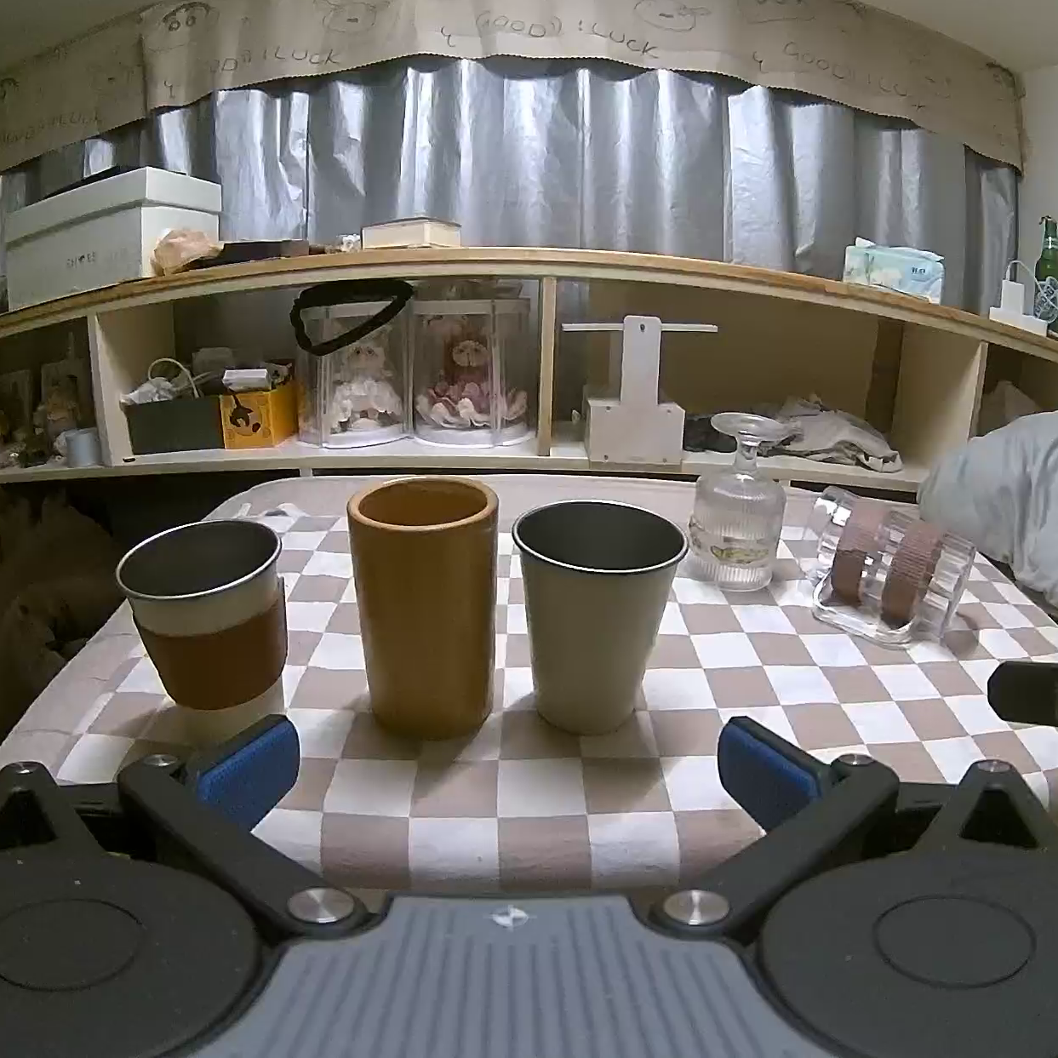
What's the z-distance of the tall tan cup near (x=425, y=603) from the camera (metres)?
0.284 metres
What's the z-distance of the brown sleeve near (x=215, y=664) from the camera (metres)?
0.270 metres
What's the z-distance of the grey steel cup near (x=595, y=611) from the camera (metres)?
0.281 metres
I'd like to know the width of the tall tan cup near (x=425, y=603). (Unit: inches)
2.5 inches
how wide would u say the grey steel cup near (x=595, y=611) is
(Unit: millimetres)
67 millimetres
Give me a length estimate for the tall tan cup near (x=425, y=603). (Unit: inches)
5.3 inches
